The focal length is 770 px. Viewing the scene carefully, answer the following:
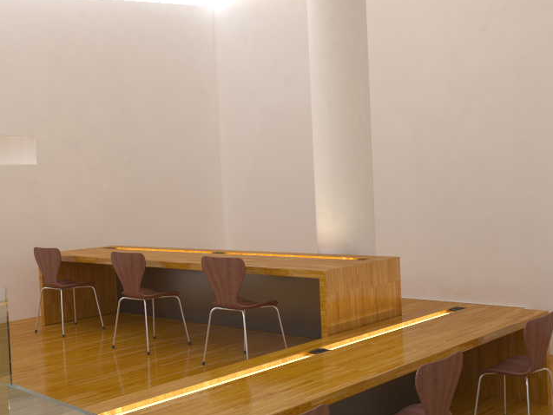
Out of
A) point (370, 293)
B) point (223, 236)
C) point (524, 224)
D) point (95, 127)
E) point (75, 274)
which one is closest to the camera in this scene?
point (370, 293)

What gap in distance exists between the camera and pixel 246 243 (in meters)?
8.56

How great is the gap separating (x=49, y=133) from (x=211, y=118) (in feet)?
6.56

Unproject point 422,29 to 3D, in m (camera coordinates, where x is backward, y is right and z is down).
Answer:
(-6.84, 1.31, -1.60)

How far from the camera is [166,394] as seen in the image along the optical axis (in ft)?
11.2

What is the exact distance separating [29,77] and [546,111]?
4544mm

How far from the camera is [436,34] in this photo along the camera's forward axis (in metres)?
6.74

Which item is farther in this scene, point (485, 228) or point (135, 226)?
point (135, 226)

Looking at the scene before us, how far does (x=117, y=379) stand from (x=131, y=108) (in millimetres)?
3876

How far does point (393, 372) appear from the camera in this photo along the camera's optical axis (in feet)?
11.8

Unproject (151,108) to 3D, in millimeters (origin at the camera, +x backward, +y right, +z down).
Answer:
(-8100, -1291, -1023)

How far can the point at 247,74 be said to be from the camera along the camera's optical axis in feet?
27.6

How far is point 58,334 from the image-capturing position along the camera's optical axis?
6.22 meters

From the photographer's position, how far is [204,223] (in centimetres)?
861

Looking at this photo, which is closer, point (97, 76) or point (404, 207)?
point (404, 207)

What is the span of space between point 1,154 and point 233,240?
2665 millimetres

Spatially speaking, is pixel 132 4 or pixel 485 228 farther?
pixel 132 4

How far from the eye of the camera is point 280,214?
818 cm

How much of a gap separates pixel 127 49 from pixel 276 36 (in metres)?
1.53

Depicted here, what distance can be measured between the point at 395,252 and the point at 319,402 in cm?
409

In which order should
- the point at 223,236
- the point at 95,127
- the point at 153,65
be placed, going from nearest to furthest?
1. the point at 95,127
2. the point at 153,65
3. the point at 223,236

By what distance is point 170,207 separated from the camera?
326 inches

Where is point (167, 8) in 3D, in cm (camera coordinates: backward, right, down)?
(-826, -115, -211)
